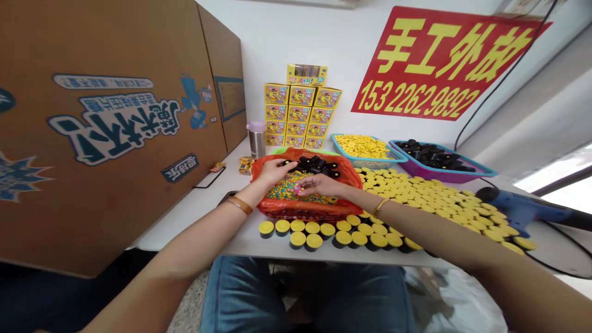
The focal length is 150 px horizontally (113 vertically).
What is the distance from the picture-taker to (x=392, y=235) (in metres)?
0.32

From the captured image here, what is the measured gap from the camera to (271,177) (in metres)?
0.33

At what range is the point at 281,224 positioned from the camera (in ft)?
1.05

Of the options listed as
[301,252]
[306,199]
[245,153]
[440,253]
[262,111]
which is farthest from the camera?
[262,111]

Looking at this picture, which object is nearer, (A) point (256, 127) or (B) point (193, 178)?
(B) point (193, 178)

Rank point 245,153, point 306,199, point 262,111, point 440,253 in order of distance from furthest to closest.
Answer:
point 262,111 → point 245,153 → point 306,199 → point 440,253

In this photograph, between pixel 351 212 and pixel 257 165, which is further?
pixel 257 165

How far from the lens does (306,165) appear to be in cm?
55.1

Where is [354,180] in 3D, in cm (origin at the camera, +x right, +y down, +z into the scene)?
(18.0, 5.1, 41.9)

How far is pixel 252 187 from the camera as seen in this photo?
303 millimetres

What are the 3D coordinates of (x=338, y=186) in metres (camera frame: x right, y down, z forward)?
(0.105, 0.057, 0.332)

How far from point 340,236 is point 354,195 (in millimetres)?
118

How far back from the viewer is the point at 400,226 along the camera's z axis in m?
0.25

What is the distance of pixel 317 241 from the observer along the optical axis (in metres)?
0.29

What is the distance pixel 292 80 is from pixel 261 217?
2.297ft

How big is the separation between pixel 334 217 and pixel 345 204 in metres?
0.05

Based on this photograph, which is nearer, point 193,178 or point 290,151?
point 193,178

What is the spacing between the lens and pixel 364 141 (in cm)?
72.2

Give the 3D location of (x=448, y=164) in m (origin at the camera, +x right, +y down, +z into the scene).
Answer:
(0.697, -0.018, 0.653)

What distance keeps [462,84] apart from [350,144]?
64.0 cm

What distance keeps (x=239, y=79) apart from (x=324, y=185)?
0.77 meters

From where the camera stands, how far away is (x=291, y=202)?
318mm

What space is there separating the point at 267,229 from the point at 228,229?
0.293ft
